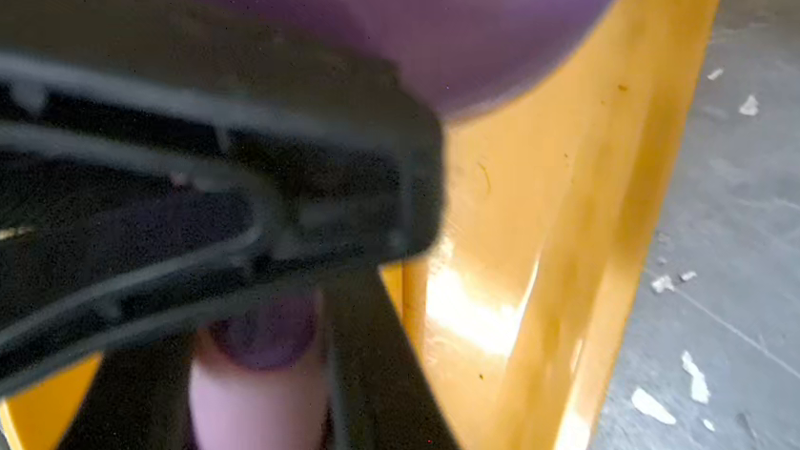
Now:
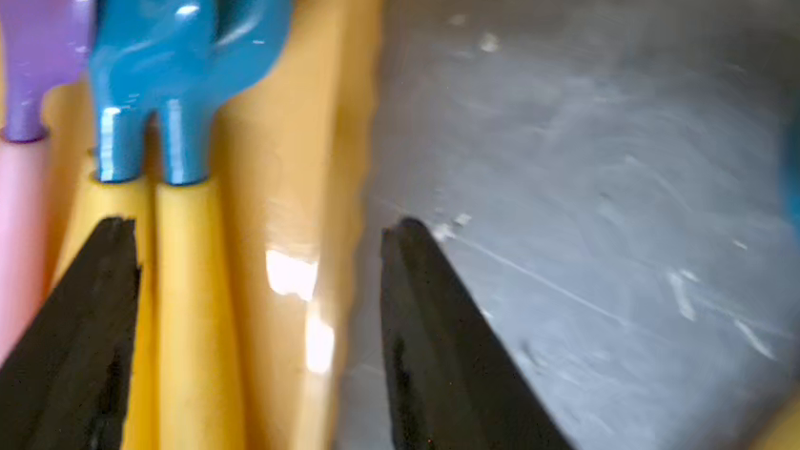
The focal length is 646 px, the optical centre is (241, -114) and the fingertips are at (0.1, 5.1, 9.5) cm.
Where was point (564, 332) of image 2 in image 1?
[792, 416]
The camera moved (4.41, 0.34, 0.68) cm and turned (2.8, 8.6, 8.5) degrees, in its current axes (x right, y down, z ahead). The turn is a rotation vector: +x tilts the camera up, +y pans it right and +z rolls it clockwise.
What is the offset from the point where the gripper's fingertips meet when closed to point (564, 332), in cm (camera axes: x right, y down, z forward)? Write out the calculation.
In image 1: (792, 416)
Lens distortion: small
Without the rotation = (792, 416) rotated by (-2.8, -8.6, -8.5) degrees = (724, 330)
Disparity in x = 724 - 564 = 160 px
Pixels from centre = 724 - 241 = 483 px
Depth = (focal length × move right - pixels from centre × move ahead) / disparity = (646 × 4.41 - 483 × 0.68) / 160 = (2848.86 - 328.44) / 160 = 2520.42 / 160 = 15.8 cm
Right of the camera ≈ 7.9 cm
Down from the camera ≈ 10.2 cm
From the fingertips = (right, down, depth) - fingertips = (7.9, 10.2, 15.8) - (0.1, 5.1, 9.5) = (7.8, 5.1, 6.3) cm
Between the fingers? no
